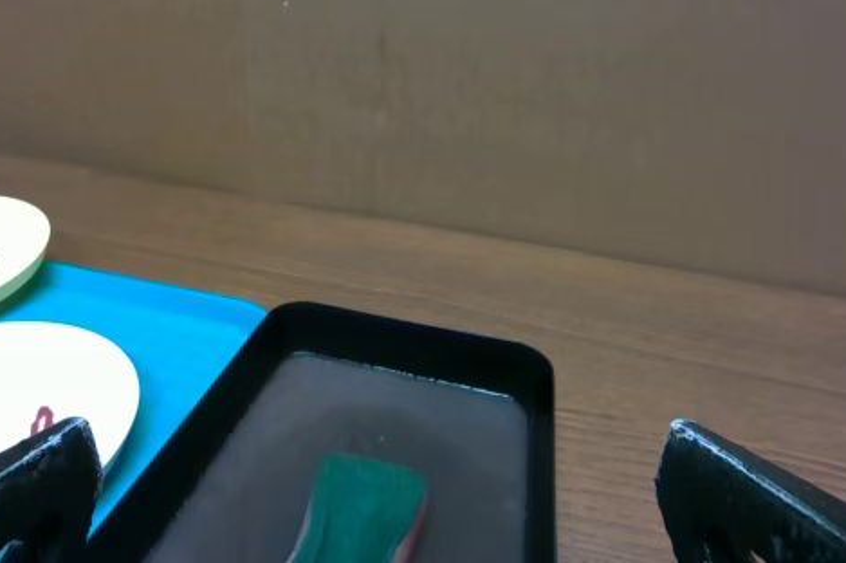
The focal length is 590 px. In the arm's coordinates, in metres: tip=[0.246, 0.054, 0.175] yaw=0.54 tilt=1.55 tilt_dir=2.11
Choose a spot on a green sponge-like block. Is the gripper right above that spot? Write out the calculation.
Green sponge-like block: at (363, 506)
Where the gripper would land: below the image
Error right in the image ≈ 0.004 m
Error up in the image ≈ 0.120 m
Image right, in the arm's axes = (cos(yaw), sin(yaw)) = (cos(0.54), sin(0.54)) = (0.858, 0.514)
Image up, in the arm's axes = (-sin(yaw), cos(yaw)) = (-0.514, 0.858)
Move = error right * image right + error up * image up = 0.004 * (0.858, 0.514) + 0.120 * (-0.514, 0.858) = (-0.058, 0.105) m
Target = tip + move = (0.246, 0.054) + (-0.058, 0.105) = (0.188, 0.159) m
Distance to move = sqrt((-0.058)^2 + 0.105^2) = 0.120 m
Lined up (within 0.02 m)? 0.120 >= 0.02, so no
